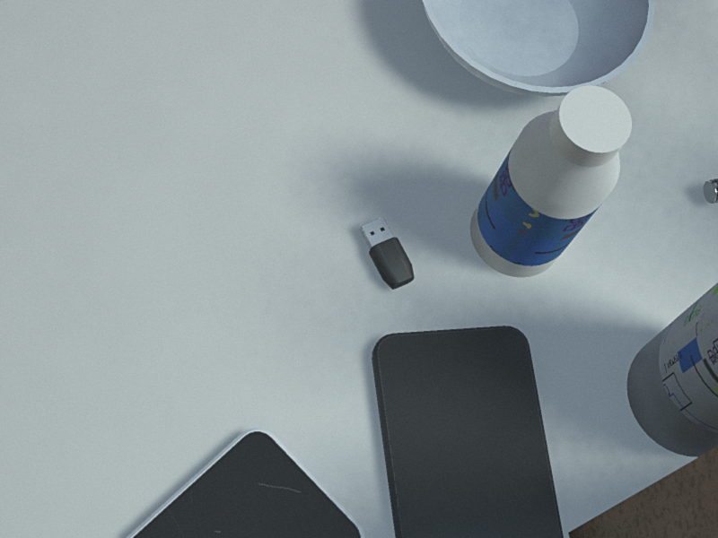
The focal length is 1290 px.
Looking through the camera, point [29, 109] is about 24 inches away.
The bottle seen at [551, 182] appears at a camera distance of 21 inches.
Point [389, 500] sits 22 inches from the camera.
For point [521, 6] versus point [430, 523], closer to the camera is point [430, 523].
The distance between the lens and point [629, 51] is 25 inches.
